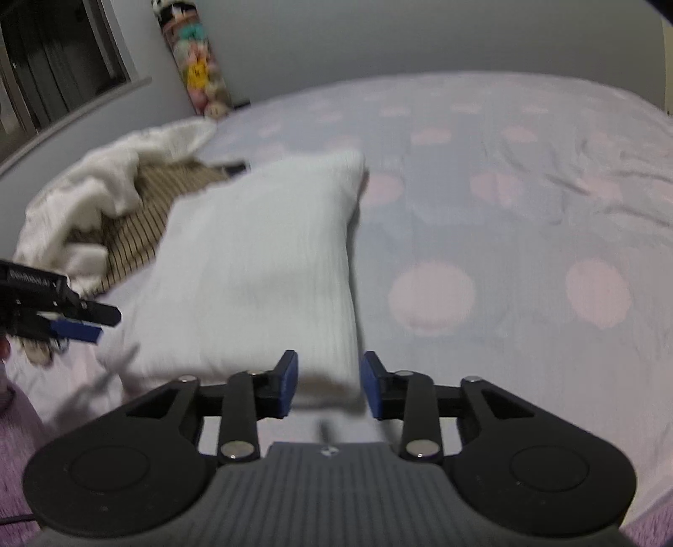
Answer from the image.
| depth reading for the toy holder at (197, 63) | 1.5 m |
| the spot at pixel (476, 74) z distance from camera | 0.8 m |
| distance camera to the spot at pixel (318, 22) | 1.4 m |
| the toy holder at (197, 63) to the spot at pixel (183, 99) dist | 0.3 m |
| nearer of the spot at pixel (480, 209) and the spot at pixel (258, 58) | the spot at pixel (480, 209) |
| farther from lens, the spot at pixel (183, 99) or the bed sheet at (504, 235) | the spot at pixel (183, 99) |
